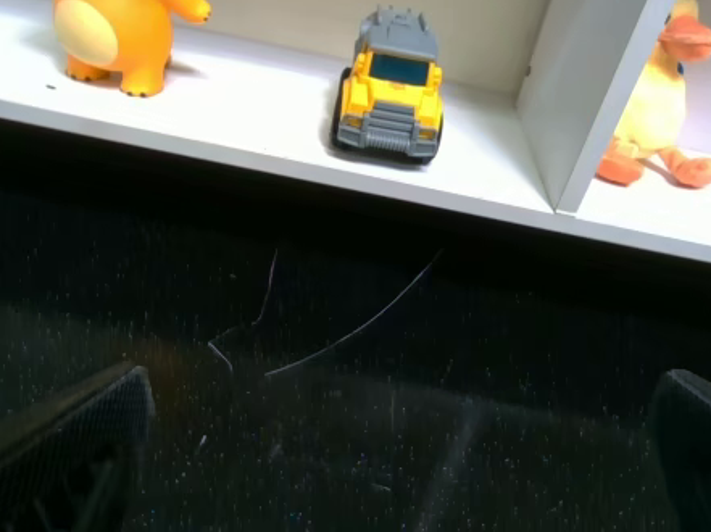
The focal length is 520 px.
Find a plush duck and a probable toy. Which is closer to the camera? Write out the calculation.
Plush duck: pixel (647, 131), depth ≈ 35.3 cm
Probable toy: pixel (389, 112), depth ≈ 28.7 cm
Depths: 28.7 < 35.3
Closer: probable toy
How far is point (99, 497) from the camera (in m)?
0.090
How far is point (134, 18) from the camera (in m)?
0.295
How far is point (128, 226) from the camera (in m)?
0.368
